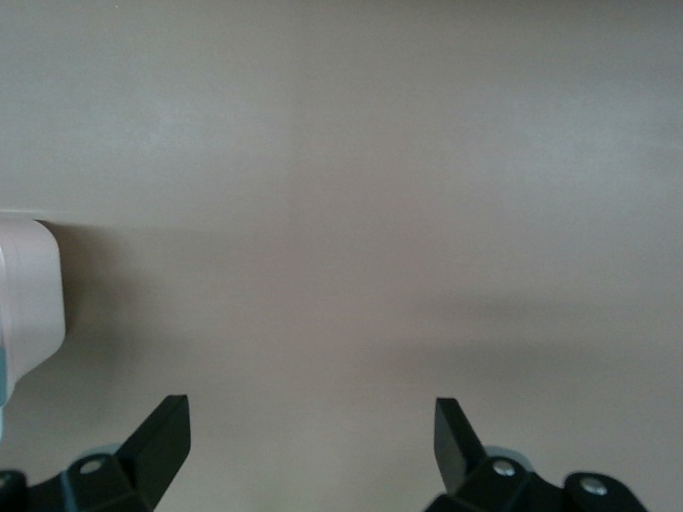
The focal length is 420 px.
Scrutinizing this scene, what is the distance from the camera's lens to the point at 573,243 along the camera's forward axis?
1.874 feet

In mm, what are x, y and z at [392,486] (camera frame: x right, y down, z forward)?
(77, 349, 625)

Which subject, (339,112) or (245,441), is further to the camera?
(245,441)

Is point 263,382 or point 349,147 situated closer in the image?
point 349,147

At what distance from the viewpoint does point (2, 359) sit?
1.390 feet

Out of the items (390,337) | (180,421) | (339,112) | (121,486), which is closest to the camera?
(121,486)

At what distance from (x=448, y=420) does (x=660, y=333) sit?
2.078 ft

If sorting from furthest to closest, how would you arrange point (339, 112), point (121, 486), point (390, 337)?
point (390, 337) → point (339, 112) → point (121, 486)

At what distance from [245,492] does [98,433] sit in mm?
232

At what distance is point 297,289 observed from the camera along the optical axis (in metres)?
0.577

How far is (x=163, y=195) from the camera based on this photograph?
0.555m

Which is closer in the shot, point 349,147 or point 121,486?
point 121,486

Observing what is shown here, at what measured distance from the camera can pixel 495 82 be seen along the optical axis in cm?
53.8

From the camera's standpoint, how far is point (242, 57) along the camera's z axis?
530 millimetres

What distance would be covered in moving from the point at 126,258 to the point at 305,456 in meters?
0.383

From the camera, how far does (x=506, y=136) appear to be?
0.549 m

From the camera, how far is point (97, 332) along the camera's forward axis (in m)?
0.582

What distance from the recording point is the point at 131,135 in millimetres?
542

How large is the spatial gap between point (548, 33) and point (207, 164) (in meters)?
0.472

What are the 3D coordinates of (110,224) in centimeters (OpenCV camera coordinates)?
(-31.0, -4.2, 55.9)

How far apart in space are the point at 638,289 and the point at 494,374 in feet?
0.771

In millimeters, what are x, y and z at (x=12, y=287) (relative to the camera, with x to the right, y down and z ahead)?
(-350, 33, 442)

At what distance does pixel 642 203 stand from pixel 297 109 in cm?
48.5
